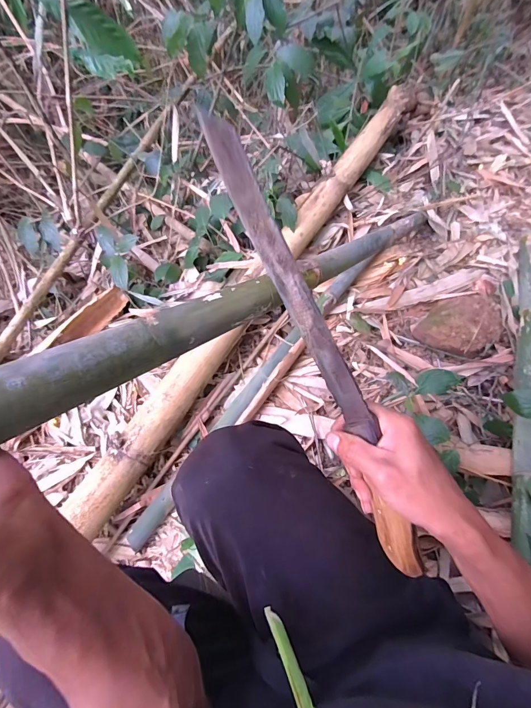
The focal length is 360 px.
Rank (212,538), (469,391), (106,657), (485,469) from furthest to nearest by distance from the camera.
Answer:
(469,391)
(485,469)
(212,538)
(106,657)

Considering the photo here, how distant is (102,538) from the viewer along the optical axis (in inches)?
30.50

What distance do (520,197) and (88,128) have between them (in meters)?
1.372

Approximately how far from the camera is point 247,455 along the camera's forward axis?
1.154ft

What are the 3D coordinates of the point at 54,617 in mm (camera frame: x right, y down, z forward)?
(-107, 134, 190)

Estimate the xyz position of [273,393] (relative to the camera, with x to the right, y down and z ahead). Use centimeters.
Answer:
(2.1, 9.2, 84.8)

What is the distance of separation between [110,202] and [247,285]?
3.160 feet

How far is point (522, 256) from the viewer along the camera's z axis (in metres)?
0.953

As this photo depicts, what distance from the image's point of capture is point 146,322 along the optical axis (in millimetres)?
255

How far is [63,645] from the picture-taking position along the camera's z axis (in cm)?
19.8

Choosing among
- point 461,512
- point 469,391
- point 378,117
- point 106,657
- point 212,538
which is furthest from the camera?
point 378,117

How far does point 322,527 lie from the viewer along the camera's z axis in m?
0.353

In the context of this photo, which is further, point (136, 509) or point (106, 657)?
point (136, 509)

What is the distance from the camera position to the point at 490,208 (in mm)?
1106

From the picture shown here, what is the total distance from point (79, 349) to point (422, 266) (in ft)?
3.190

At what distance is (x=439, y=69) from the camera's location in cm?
213.0

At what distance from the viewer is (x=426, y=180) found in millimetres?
1180

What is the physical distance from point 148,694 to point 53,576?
0.394 ft

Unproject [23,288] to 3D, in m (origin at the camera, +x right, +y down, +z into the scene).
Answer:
(-0.754, -0.204, 1.180)

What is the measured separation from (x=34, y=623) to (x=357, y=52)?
148.5 cm

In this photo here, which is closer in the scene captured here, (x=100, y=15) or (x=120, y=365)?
(x=120, y=365)

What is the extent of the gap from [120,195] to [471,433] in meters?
1.141
